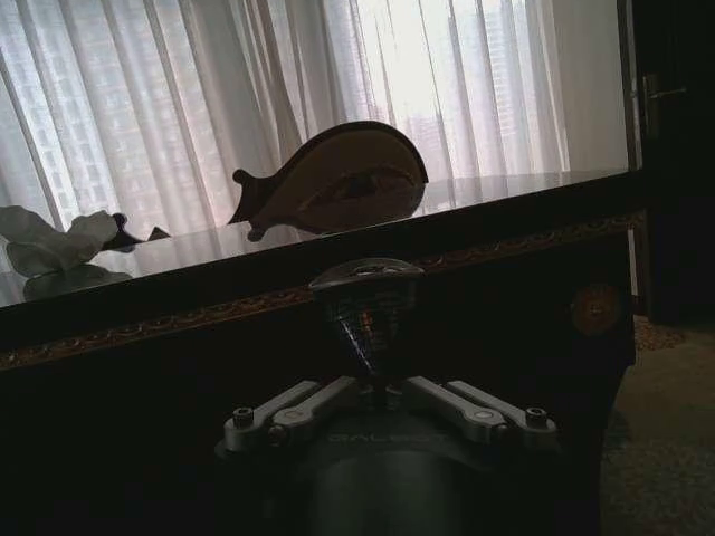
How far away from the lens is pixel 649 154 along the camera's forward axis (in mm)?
1629

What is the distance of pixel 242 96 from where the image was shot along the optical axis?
2335 mm

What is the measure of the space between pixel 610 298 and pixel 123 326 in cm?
35.6

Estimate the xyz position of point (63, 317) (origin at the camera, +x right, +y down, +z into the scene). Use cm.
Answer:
(-18.4, 2.9, 27.7)

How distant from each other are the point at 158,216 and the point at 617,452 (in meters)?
2.30

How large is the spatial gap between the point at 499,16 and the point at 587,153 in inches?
40.28

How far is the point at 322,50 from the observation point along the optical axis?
2.36 meters

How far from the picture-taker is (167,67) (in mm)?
2259

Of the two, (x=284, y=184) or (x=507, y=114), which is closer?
(x=284, y=184)

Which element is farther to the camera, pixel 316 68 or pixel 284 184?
pixel 316 68

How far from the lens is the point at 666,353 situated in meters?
1.59

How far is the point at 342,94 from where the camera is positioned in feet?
7.93

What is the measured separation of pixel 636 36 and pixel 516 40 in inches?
40.31

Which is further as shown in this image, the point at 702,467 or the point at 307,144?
the point at 307,144

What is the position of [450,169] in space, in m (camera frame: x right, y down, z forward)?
(0.578, -0.597, 2.531)

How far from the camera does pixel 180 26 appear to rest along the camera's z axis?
2236mm

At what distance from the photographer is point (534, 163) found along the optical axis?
2.60 meters

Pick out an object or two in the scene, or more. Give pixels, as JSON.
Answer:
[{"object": "small dark can", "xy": [366, 304]}]
